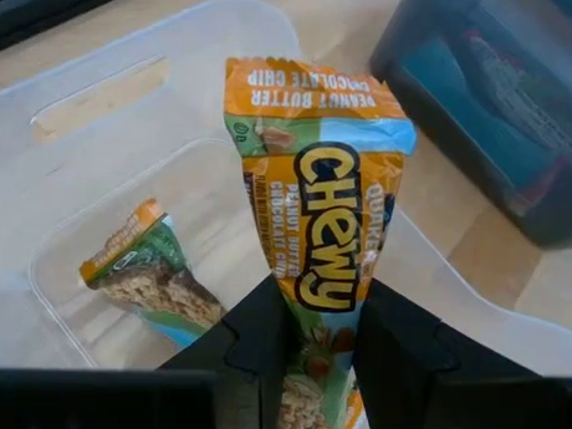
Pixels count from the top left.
**am i right that pixel (568, 162) is further from camera than the tan-green granola bar near (317, 238)
True or false?**
true

**In terms of distance to the camera, which is greater: pixel (542, 299) or pixel (517, 46)?**
Probably pixel (542, 299).

**the depth at pixel (461, 338), in m?**
The depth is 0.068 metres.

**In this image, is pixel (305, 42) over 0.59 metres away from the camera? True or false?**
false

**Pixel (506, 234) — depth, in m?**
About 0.258 metres.

**Pixel (414, 392) — depth, in m?**
Its depth is about 0.061 metres.

**The tan-green granola bar near (317, 238) to pixel (542, 299), how far, in m?**
They're about 0.231 metres apart.

